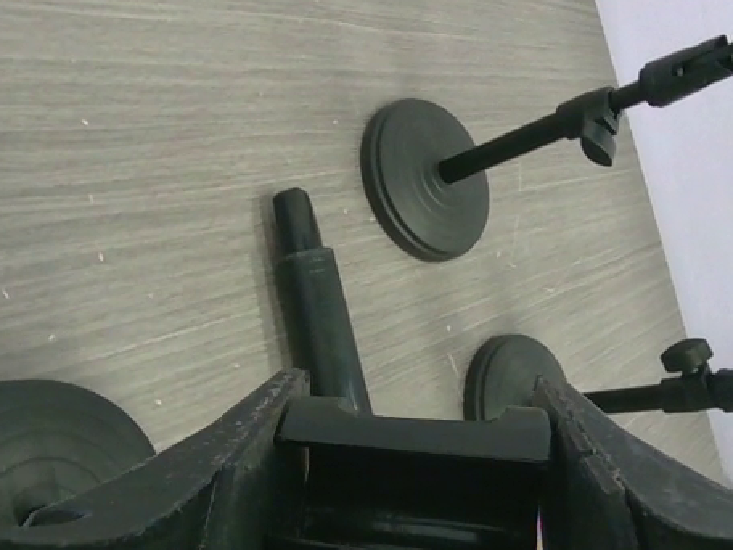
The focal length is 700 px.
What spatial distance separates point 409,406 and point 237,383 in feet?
0.395

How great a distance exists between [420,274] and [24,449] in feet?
0.862

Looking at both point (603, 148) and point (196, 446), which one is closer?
point (196, 446)

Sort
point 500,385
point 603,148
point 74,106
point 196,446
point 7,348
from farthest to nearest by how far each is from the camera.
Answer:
point 500,385 → point 603,148 → point 74,106 → point 7,348 → point 196,446

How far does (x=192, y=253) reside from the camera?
1.159 feet

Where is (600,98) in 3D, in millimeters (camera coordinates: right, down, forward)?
(127, -95, 369)

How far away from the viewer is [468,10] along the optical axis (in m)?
0.564

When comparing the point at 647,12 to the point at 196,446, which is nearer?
the point at 196,446

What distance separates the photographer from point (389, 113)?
0.452 m

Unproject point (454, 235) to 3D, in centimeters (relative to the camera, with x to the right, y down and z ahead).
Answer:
(6.0, -2.6, 46.8)

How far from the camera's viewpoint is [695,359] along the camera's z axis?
1.241ft

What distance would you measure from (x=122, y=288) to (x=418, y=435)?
0.797ft

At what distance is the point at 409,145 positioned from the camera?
454mm

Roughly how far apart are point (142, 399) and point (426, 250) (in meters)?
0.206

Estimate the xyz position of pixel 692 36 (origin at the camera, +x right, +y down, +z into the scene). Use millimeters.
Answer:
(335, -245, 694)

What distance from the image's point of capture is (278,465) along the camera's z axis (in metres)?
0.112

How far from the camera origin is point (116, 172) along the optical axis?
33.7 cm

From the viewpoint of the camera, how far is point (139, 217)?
0.339 metres

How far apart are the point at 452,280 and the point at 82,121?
25.2 centimetres

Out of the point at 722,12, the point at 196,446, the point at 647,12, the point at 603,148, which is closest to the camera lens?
the point at 196,446

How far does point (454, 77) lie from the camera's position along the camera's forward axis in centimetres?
53.3

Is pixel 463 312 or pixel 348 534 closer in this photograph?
pixel 348 534

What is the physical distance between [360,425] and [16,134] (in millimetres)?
257
